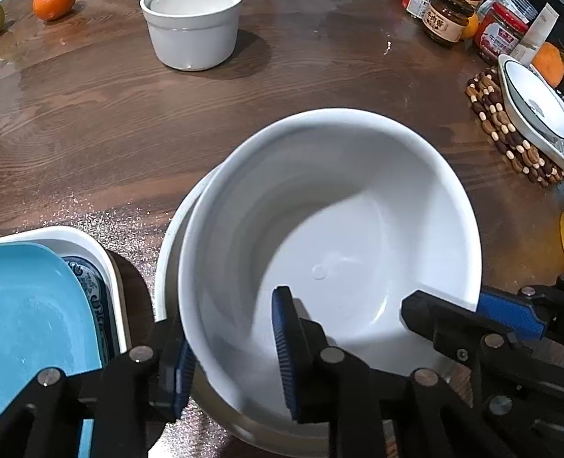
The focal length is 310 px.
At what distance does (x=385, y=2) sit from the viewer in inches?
14.32

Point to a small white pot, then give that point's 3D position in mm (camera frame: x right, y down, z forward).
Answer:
(194, 20), at (-58, -149, 180)

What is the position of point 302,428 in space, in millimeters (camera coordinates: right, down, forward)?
(9, 70, 93)

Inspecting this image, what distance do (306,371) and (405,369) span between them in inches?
2.49

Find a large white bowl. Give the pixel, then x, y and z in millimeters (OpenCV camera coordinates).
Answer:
[334, 210], at (24, -8, 142)

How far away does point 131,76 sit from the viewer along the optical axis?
22.6 cm

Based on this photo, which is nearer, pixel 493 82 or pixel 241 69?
pixel 241 69

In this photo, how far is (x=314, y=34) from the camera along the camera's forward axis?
0.935 ft

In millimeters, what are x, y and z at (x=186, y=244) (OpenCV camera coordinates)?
(-29, 5, 91)

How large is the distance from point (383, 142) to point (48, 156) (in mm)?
229

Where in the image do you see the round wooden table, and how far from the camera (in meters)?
[90,129], 0.198 meters

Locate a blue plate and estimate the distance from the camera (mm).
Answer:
(13, 322), 128 mm

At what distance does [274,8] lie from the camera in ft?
0.981

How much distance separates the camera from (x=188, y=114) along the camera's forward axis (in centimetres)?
21.6

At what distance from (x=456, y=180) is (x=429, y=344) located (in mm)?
69

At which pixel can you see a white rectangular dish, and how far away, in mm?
[59, 233], 141 mm

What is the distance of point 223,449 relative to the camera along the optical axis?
0.137 metres

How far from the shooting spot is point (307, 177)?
129 millimetres

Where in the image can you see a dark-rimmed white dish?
(539, 109)

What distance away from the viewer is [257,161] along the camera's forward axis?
4.12 inches

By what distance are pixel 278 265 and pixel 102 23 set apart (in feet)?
1.130

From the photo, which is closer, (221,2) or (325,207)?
(325,207)

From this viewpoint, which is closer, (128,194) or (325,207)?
(325,207)
